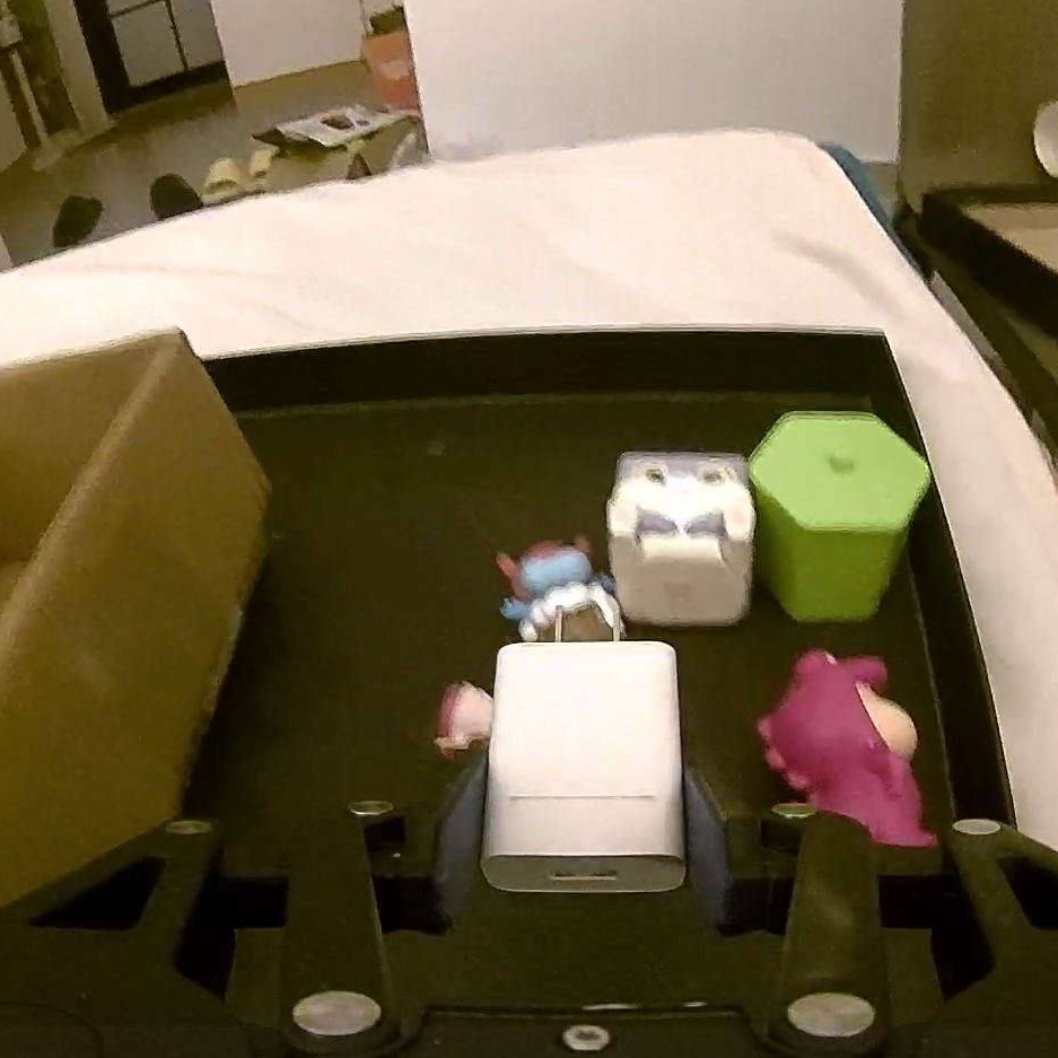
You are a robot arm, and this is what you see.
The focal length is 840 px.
Q1. Trimming the picture strip by strip from its bottom, does the white cube toy near (681,541) survive longer than the white charger plug near (583,761)?
A1. yes

Q2. Someone directly in front of the camera, looking back at it, wants to face the green hexagonal box near (840,513). Should they turn right or left?
A2. left

Q3. If depth keying removed only the more distant of the small pink-white toy near (464,715) and the white charger plug near (583,761), would the white charger plug near (583,761) disappear from the picture?
A3. no

